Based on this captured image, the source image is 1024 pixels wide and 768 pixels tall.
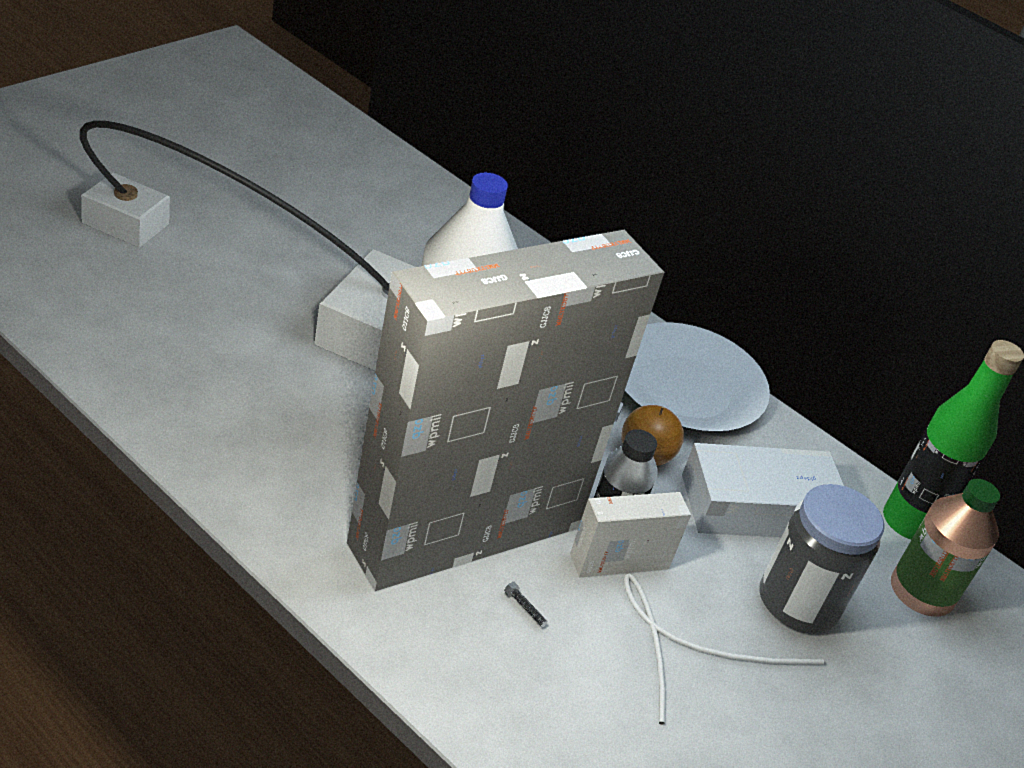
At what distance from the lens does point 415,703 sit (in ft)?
3.56

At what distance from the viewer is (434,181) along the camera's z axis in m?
1.67

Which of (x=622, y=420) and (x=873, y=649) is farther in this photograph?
(x=622, y=420)

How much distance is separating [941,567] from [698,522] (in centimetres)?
22.8

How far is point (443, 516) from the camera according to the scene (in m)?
1.14

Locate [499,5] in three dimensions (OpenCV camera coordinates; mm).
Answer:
(-18, -551, 1931)

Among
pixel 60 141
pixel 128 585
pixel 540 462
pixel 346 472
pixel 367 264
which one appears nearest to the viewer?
pixel 540 462

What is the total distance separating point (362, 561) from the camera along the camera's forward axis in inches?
46.17

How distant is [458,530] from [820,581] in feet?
1.06

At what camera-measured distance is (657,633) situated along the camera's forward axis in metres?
1.18

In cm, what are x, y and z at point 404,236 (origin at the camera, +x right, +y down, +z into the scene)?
(-12.7, -17.5, 156.9)

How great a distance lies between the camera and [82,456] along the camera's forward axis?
2017mm

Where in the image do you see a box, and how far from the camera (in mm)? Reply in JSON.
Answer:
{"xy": [495, 400], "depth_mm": 1067}

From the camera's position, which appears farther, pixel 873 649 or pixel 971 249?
pixel 971 249

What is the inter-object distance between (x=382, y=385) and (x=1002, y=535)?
3.276 ft

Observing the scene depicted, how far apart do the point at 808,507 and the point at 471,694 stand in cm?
33.7

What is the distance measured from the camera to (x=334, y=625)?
3.698 ft

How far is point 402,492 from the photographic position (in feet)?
3.56
